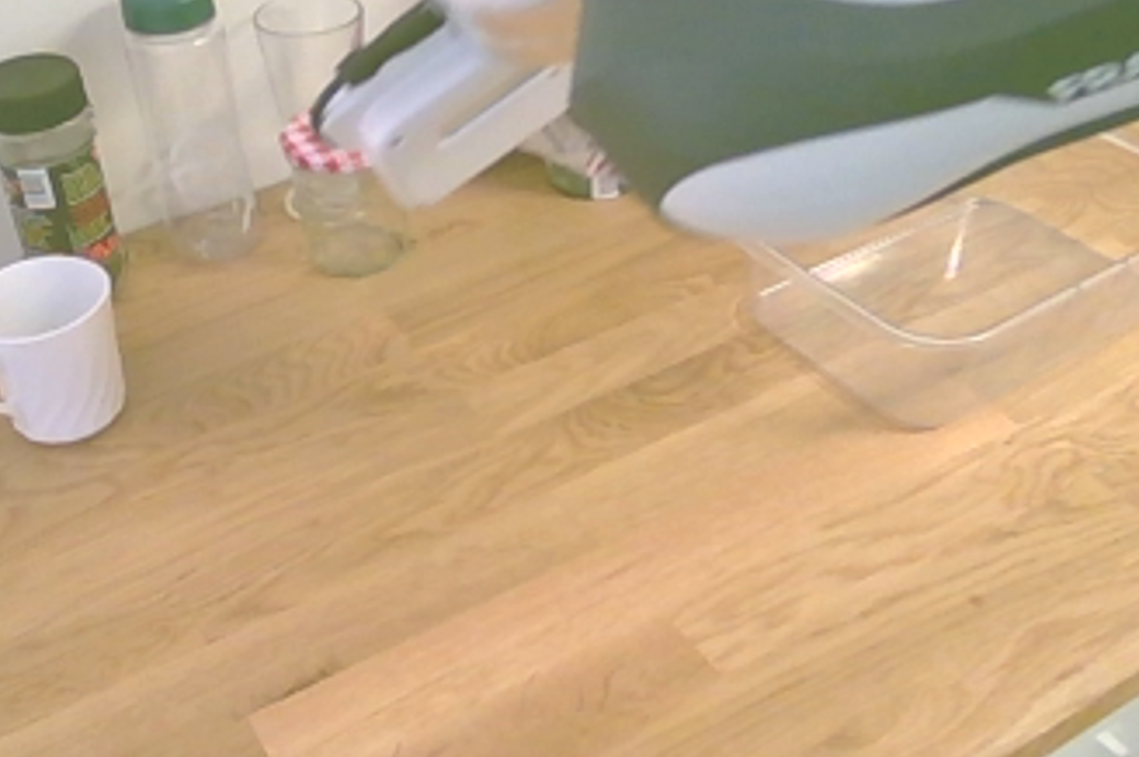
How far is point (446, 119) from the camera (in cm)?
50.1
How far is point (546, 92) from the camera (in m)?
0.52
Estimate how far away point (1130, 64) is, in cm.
27.0
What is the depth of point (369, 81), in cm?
47.1
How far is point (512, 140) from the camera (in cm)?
53.5
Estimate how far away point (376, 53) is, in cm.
46.9
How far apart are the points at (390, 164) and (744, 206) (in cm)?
20.6
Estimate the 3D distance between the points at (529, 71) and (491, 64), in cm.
2.7
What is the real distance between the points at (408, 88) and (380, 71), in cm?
1.4
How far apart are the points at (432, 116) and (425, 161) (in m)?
0.03
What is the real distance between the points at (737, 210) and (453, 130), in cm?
20.3
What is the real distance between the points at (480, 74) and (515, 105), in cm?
3.6
